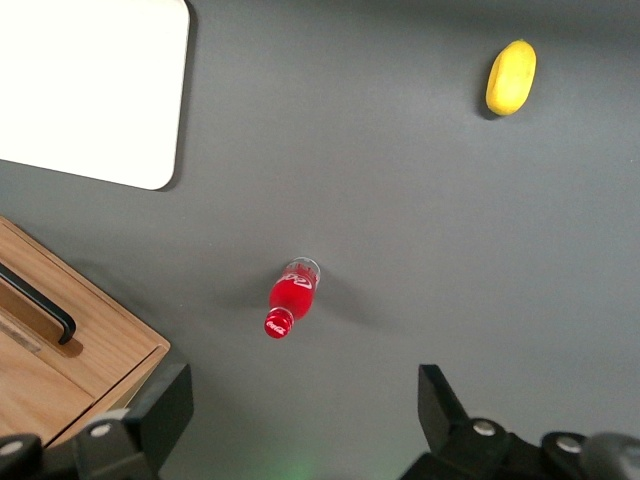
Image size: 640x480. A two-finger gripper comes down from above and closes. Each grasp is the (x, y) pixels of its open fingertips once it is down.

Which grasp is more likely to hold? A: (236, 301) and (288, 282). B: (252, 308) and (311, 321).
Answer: B

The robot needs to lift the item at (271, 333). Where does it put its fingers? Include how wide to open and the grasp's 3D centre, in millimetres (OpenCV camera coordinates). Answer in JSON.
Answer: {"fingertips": [[260, 308], [302, 325]], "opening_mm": 50, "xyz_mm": [-48, 85, 428]}

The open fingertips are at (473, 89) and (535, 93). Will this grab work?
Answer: Yes

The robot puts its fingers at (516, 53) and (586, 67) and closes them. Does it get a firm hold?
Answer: No

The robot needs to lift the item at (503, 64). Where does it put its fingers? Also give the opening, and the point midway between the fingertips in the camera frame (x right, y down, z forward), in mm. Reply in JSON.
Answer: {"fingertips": [[476, 71], [537, 87]], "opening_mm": 82, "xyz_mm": [234, -207, 491]}

